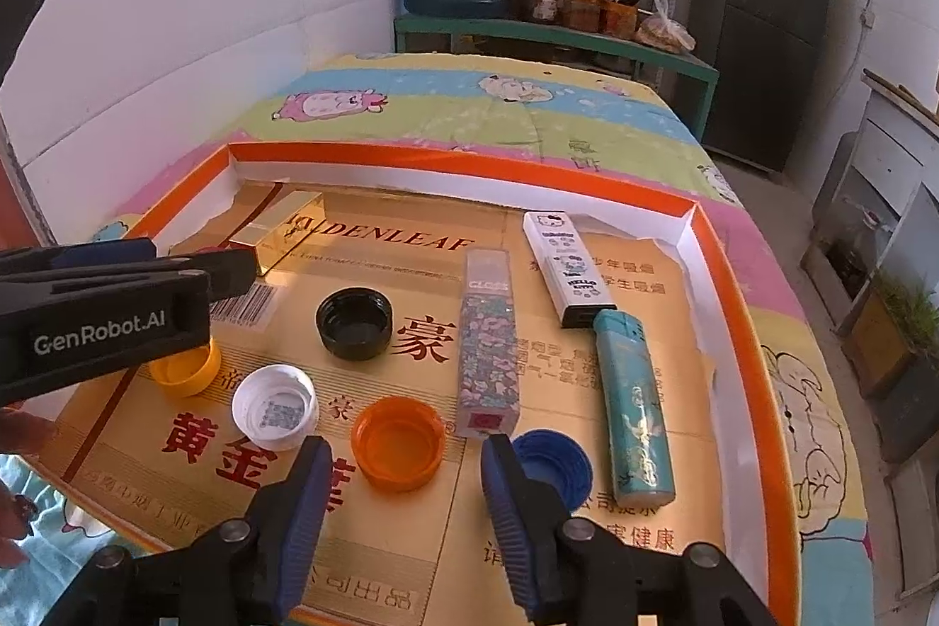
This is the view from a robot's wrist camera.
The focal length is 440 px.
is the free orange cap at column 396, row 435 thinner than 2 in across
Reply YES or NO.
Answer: YES
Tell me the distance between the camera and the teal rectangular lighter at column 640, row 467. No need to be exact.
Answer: ~5 in
